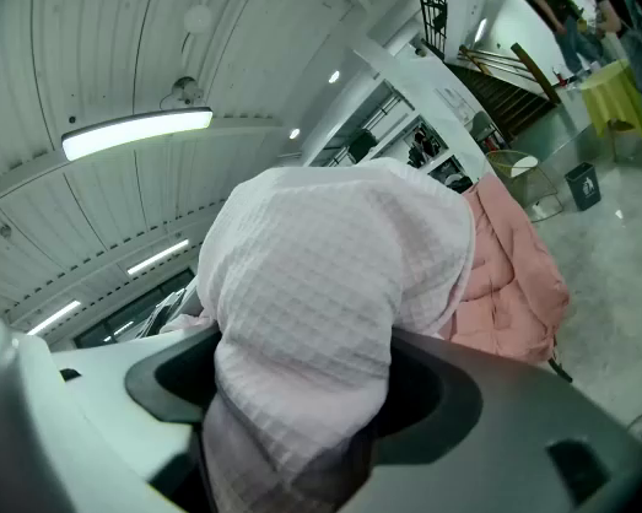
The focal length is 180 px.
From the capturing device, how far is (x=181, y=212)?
257.3cm

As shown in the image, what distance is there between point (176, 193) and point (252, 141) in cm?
137.2

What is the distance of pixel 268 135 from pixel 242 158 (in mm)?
562

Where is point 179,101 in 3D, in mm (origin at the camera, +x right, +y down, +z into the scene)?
(-1215, -1362, 1028)

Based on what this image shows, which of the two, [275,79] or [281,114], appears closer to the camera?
[275,79]

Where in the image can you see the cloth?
[327,264]

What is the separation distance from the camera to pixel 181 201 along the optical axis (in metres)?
2.336

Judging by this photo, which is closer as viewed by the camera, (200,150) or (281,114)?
(200,150)

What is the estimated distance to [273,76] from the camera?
149.9 centimetres

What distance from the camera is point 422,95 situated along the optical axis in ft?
4.170

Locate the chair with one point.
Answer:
[511, 281]

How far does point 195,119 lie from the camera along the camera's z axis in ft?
3.482

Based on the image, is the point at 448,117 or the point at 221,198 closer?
the point at 448,117

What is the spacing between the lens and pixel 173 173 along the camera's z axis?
175.5cm

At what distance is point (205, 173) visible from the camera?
2242mm

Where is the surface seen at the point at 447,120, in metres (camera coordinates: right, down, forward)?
(1.195, -1.195, 1.295)

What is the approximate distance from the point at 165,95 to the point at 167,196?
1.510m

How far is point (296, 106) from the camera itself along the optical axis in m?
2.092

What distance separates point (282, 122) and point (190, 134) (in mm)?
1433
